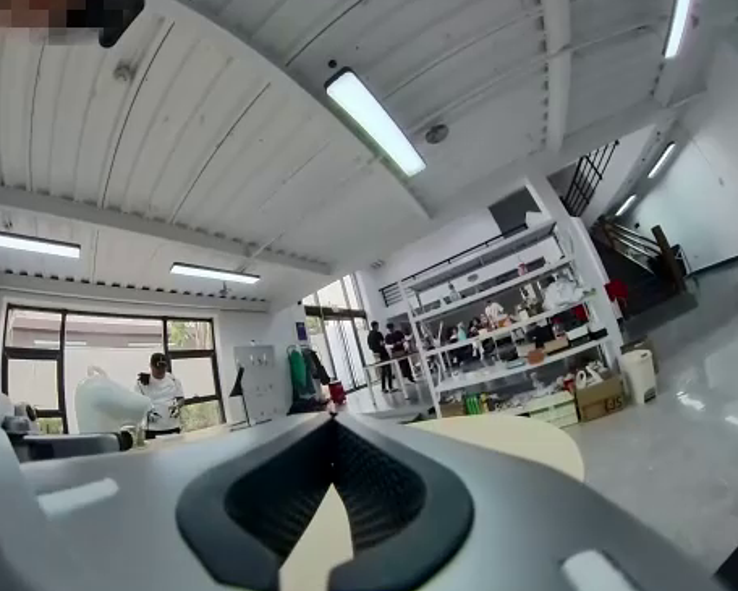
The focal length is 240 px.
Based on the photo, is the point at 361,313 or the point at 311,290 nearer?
the point at 311,290

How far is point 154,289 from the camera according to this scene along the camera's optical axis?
116.01 inches

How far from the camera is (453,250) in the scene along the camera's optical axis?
6.482 metres

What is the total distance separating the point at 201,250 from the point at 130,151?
4.401 feet

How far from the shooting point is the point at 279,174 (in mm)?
1977

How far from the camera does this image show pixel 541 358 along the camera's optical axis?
2.099 meters

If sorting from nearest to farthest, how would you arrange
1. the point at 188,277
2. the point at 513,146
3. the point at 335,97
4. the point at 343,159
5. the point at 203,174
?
the point at 335,97
the point at 203,174
the point at 343,159
the point at 513,146
the point at 188,277

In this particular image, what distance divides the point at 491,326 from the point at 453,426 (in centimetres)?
185.6

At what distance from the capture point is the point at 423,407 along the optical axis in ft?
10.787

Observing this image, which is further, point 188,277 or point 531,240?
point 188,277

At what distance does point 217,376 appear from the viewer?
12.556ft

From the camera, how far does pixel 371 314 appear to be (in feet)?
17.700

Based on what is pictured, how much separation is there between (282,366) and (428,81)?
5024 millimetres

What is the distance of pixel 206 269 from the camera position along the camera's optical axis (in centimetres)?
242.3

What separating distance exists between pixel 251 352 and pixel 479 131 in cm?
446.6

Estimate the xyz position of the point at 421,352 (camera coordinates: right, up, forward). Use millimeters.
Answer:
(589, -626, 2674)

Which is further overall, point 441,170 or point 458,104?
point 441,170

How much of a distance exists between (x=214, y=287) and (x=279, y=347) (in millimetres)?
1892

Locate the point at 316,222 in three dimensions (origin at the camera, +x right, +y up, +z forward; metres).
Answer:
(-0.634, 0.899, 2.871)

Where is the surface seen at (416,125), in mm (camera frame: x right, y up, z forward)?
(450, 1489, 1899)

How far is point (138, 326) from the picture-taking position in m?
3.041

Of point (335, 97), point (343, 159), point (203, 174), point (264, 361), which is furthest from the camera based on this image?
point (264, 361)

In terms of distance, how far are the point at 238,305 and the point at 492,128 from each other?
4766 mm
